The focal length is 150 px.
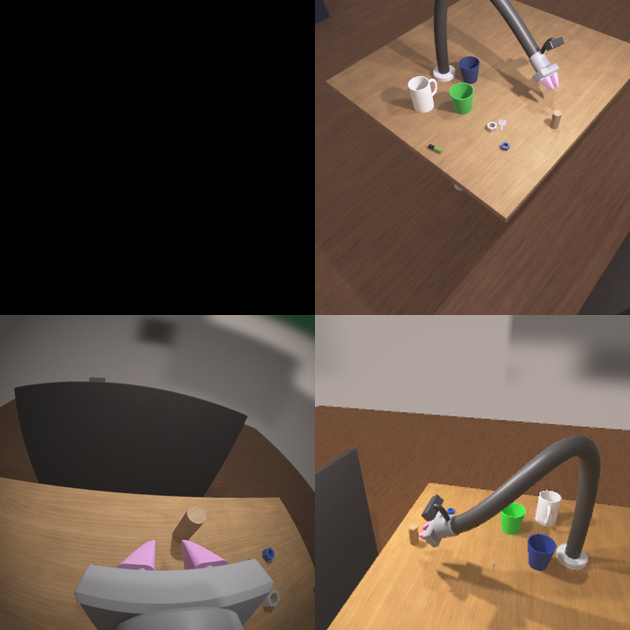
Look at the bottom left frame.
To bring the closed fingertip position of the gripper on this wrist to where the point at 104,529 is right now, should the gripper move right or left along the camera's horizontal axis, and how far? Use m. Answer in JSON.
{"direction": "left", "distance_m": 0.091}

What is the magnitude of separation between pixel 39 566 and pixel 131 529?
0.159 meters

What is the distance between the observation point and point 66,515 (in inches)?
8.21

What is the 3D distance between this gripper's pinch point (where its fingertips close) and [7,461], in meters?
2.217

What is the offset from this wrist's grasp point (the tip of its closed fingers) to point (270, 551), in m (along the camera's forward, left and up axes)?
(0.099, -0.221, -0.102)

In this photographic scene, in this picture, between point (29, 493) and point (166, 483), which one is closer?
point (29, 493)

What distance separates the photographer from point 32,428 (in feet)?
1.563

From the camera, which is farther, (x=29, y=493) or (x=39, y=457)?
(x=39, y=457)

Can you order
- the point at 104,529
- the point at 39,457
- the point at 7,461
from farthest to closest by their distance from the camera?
the point at 7,461, the point at 39,457, the point at 104,529

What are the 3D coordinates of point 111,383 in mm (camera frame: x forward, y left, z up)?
(432, 155, 299)

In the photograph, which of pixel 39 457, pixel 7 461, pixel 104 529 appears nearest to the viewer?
pixel 104 529

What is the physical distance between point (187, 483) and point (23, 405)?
0.883 meters

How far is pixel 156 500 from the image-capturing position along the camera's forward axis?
0.278m

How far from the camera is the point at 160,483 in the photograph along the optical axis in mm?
780

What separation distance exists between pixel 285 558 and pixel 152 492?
2.271 ft

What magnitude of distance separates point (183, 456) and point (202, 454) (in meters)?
0.096

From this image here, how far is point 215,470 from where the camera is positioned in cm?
75.8

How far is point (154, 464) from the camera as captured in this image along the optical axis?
0.690 meters

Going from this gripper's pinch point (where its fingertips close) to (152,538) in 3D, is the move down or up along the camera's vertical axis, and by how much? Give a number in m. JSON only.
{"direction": "down", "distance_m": 0.044}

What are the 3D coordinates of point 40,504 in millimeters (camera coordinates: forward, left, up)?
(206, 206, -57)

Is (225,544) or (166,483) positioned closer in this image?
(225,544)

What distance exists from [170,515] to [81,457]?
0.533 m

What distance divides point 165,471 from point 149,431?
0.744 ft

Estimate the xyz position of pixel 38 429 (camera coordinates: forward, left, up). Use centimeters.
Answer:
(48.6, 51.1, 18.7)

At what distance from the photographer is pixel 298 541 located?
0.248 metres

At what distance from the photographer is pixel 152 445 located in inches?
24.46

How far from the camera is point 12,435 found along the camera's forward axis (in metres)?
1.613
